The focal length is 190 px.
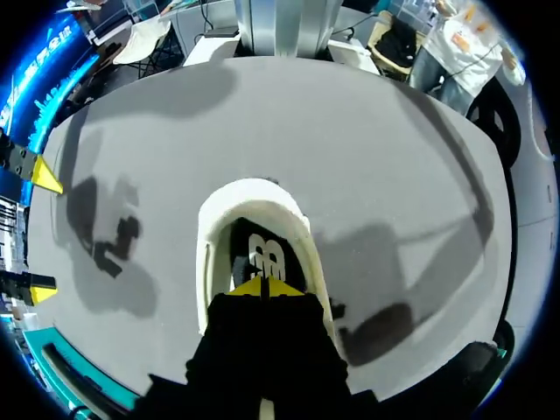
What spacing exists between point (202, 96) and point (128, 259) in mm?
249

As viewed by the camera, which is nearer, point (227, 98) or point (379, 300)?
point (379, 300)

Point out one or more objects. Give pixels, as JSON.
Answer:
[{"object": "dark insole", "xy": [263, 248]}]

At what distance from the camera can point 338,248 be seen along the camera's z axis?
0.610ft

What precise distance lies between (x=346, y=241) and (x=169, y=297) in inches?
8.31

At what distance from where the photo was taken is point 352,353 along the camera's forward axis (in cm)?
16.0

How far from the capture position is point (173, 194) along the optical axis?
194mm

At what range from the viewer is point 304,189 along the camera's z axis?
0.648ft

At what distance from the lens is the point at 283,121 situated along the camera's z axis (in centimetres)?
21.4

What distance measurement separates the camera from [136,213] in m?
0.19

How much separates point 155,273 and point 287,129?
0.23 m

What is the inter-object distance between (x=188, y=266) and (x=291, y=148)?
0.18 m

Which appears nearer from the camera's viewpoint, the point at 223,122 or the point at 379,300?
the point at 379,300

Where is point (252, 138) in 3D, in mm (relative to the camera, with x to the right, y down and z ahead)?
(-26, -84, 209)

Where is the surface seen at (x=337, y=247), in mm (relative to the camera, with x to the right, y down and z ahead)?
(67, 40, 186)

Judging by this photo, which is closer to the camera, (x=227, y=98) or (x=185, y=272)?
(x=185, y=272)

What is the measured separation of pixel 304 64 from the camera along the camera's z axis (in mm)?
239

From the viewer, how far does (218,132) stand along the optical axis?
0.690 ft
